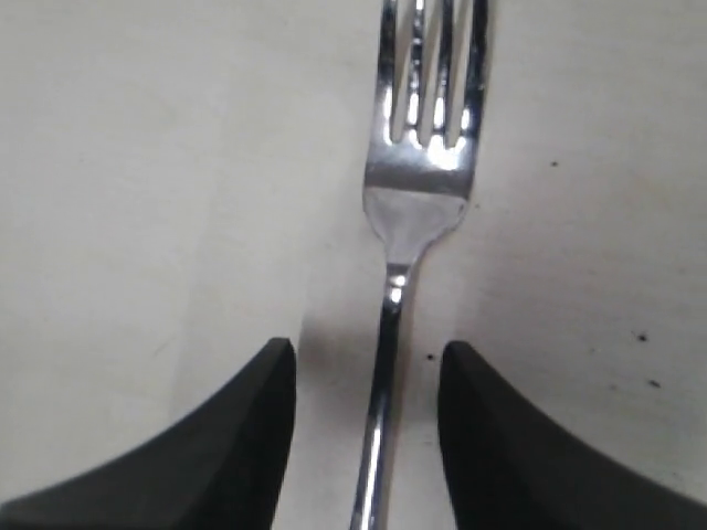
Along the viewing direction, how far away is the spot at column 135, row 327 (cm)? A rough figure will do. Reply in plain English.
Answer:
15 cm or so.
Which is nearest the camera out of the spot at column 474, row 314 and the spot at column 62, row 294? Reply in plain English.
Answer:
The spot at column 474, row 314 is in front.
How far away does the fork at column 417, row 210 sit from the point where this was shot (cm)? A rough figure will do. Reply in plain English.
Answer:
About 13 cm.
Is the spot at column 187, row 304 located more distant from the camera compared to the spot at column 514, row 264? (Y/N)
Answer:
Y
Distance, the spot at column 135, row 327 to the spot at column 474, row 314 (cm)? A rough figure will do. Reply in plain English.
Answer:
9 cm
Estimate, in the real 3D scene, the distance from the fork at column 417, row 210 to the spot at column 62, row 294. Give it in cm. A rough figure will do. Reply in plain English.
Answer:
Approximately 10 cm.
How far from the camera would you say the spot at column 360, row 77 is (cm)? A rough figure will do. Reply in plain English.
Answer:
That's 13 cm.
